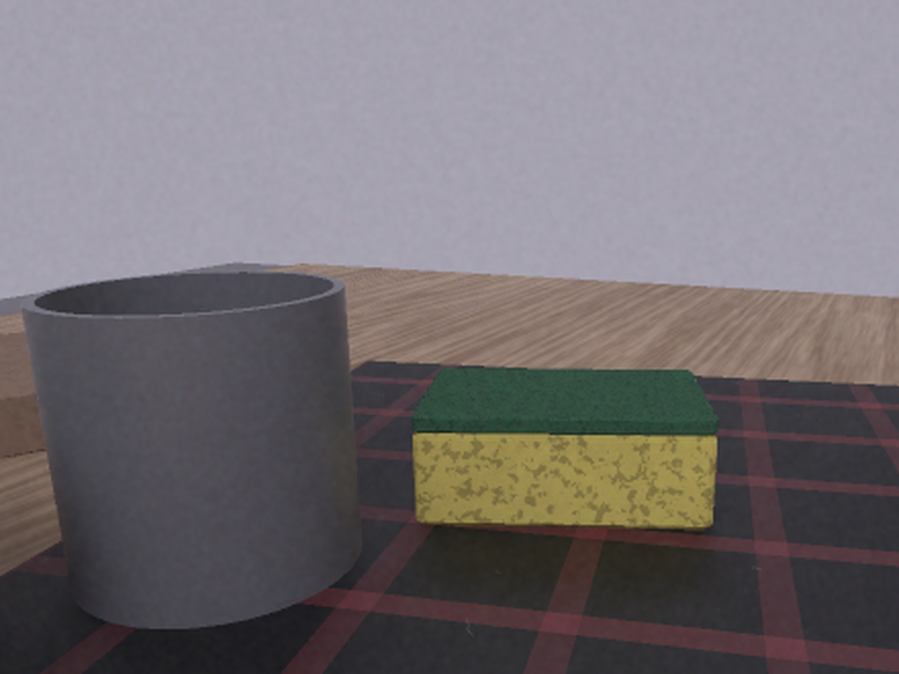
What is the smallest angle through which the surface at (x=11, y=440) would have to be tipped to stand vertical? 0 deg
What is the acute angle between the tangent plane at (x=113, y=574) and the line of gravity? 0 deg
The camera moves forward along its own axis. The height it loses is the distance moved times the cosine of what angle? 78 deg
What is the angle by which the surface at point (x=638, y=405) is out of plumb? 90 deg
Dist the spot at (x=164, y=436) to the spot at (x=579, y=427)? 120 mm
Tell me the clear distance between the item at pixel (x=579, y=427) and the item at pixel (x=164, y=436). 19 mm
